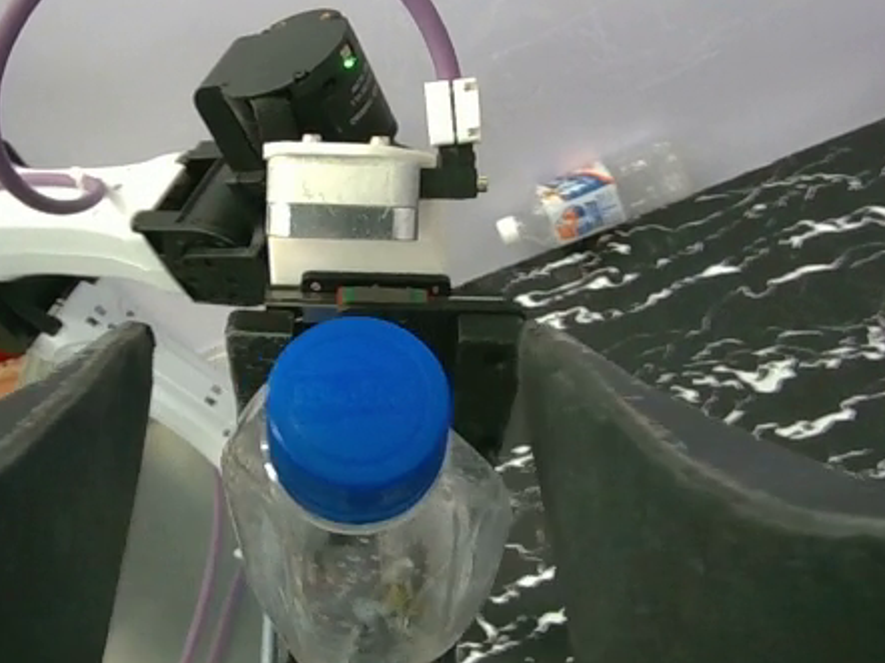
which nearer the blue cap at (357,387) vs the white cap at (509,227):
The blue cap
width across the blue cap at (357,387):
29 millimeters
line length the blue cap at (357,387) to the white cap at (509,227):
732 millimeters
